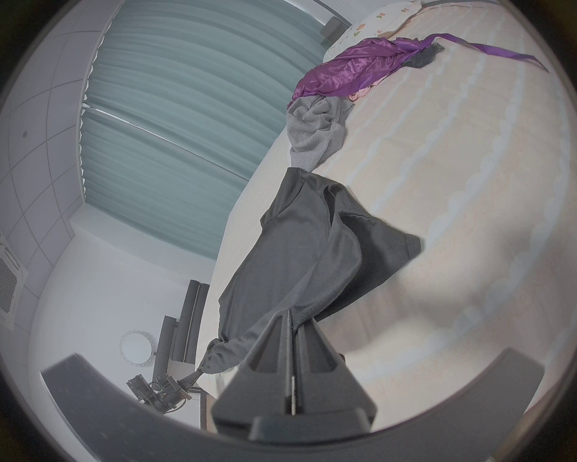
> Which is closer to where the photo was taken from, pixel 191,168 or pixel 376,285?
pixel 376,285
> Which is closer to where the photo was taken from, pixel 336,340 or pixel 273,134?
pixel 336,340
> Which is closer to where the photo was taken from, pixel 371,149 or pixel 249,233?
pixel 371,149
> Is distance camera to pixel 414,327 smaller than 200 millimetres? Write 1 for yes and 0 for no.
1
